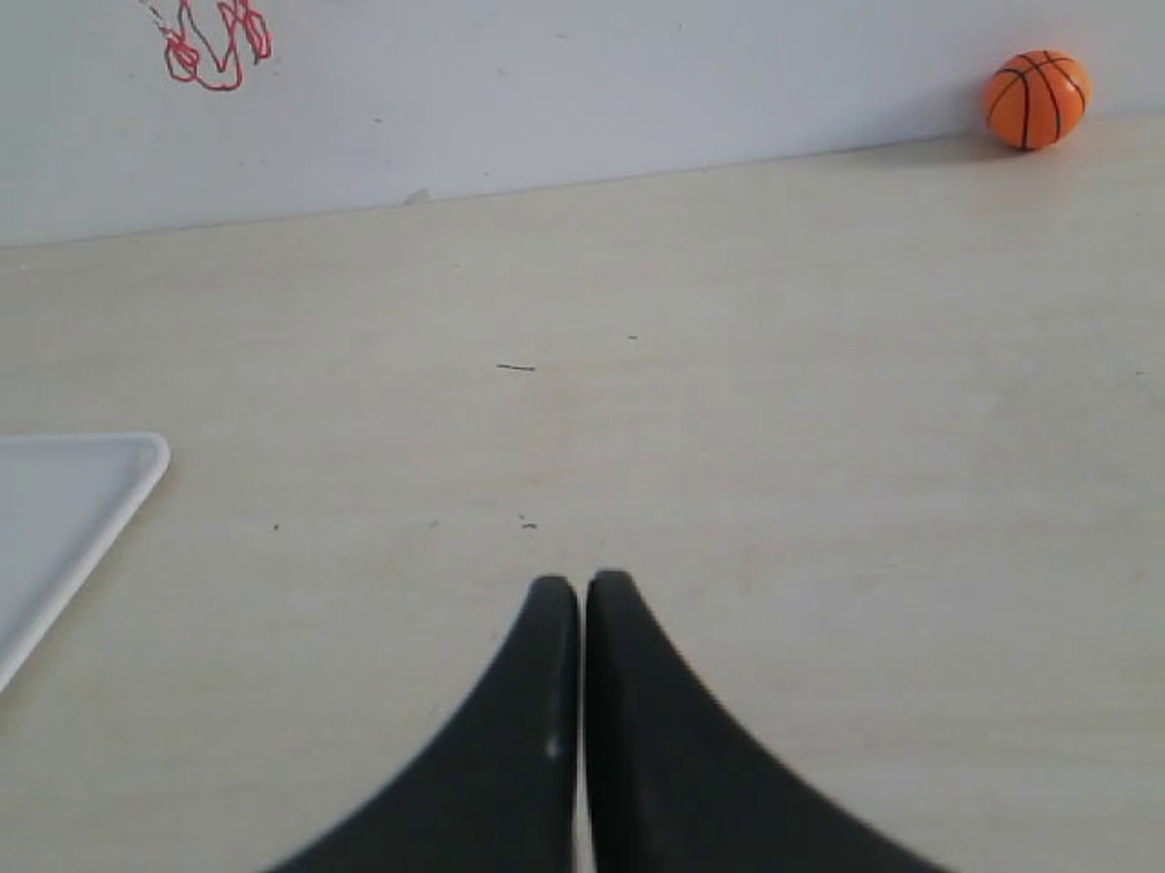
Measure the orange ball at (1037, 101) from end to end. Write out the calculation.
True size: about 6.1 cm
Edge pixels: (1005, 64), (1068, 136)
Size in the image = sqrt((1068 - 1005)^2 + (136 - 64)^2) = 96 px
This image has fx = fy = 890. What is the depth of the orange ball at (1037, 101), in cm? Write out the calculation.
Distance = focal length * true size / size in the image = 890 * 6.1 / 96 = 56.6 cm
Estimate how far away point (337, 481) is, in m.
0.415
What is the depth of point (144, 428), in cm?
48.0
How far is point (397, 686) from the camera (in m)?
0.314
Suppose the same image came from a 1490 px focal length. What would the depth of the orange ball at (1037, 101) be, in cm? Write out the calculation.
Distance = focal length * true size / size in the image = 1490 * 6.1 / 96 = 94.7 cm
